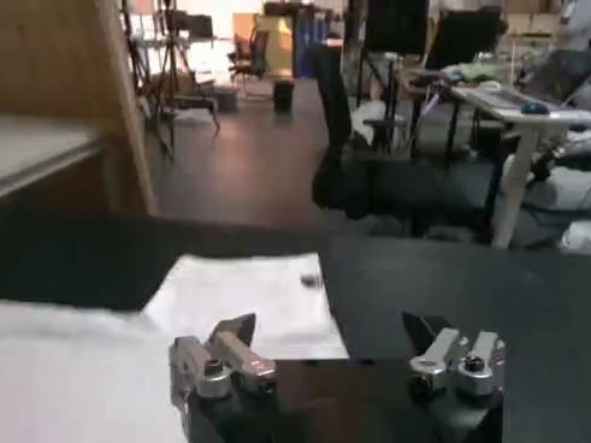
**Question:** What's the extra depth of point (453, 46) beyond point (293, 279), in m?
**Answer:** around 2.07 m

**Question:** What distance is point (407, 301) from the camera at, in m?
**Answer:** around 0.44 m

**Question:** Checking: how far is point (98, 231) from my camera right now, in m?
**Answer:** around 0.59 m

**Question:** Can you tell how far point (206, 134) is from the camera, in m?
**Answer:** around 4.23 m

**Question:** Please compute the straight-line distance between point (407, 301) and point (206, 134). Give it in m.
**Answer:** around 4.07 m

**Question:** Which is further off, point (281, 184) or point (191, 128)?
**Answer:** point (191, 128)

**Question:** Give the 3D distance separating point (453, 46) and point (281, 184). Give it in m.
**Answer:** around 1.53 m

